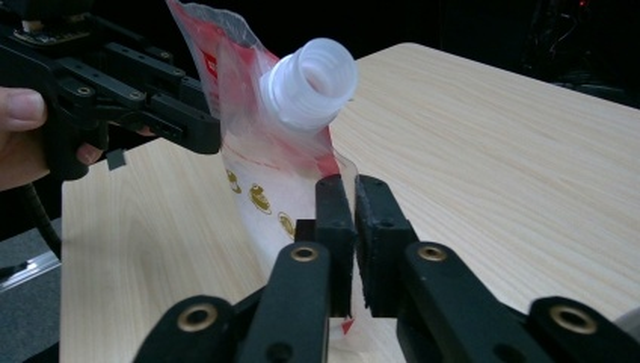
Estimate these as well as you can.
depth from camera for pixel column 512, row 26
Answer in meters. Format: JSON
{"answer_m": 1.291}

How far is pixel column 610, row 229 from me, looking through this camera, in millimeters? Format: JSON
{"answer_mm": 258}

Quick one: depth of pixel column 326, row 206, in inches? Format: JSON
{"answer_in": 3.4}

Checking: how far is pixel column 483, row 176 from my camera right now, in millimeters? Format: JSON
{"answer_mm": 321}

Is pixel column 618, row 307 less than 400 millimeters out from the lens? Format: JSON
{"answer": true}

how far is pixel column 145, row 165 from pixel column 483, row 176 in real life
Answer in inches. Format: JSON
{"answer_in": 15.5}

